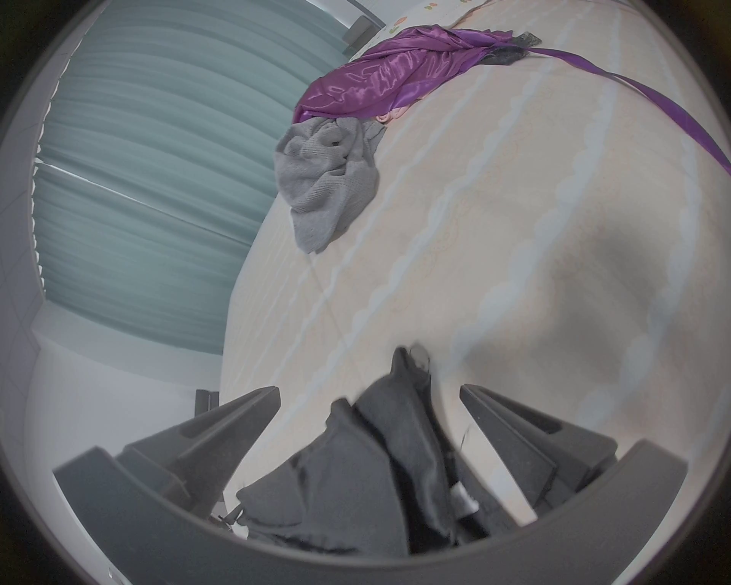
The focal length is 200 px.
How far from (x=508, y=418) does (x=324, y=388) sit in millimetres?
173

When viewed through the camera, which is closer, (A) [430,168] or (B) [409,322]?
(B) [409,322]

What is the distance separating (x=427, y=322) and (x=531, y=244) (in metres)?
0.08

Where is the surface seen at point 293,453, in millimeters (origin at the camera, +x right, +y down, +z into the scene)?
(-91, 203, 201)

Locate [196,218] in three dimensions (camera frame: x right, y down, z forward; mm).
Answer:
(-1227, -538, 1110)

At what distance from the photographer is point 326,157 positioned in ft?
0.68

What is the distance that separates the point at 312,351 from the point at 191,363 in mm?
2585

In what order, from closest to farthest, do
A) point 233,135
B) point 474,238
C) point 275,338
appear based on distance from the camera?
1. point 474,238
2. point 275,338
3. point 233,135

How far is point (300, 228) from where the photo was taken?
0.913ft

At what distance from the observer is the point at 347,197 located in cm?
20.3

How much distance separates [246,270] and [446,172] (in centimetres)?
107.9

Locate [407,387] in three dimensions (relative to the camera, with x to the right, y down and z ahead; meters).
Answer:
(0.025, 0.056, 0.109)

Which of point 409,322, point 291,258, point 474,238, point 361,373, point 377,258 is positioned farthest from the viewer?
point 291,258

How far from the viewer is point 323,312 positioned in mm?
228

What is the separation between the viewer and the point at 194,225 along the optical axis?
3.706 ft

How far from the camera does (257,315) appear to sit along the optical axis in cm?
47.1

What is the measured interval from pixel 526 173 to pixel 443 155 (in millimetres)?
85

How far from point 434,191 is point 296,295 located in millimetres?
243

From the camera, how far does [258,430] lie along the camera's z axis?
0.222ft

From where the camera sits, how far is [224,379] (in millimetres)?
730

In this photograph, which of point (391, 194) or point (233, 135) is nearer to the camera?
point (391, 194)

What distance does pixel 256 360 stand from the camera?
38.6cm
